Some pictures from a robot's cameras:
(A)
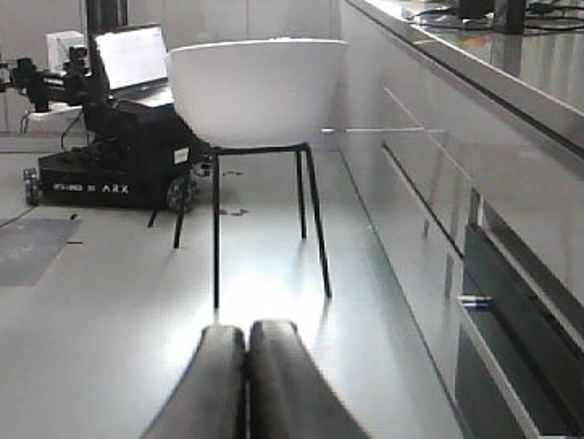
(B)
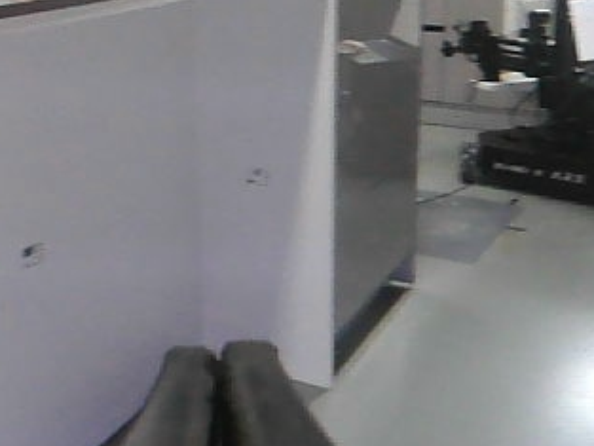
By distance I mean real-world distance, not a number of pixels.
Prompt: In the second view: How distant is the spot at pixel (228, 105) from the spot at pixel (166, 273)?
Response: 36 centimetres

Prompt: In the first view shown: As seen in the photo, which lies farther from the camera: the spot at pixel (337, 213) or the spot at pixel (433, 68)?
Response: The spot at pixel (337, 213)

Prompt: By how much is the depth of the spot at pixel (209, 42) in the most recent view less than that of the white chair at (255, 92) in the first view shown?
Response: 75 centimetres

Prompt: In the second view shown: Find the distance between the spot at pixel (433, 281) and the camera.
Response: 262 centimetres

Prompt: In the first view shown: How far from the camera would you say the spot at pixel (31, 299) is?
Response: 235 centimetres

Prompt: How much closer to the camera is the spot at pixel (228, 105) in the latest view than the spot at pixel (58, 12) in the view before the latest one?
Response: 218 centimetres

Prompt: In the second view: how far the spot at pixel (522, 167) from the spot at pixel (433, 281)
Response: 105 centimetres

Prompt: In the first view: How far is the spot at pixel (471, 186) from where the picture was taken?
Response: 148 centimetres

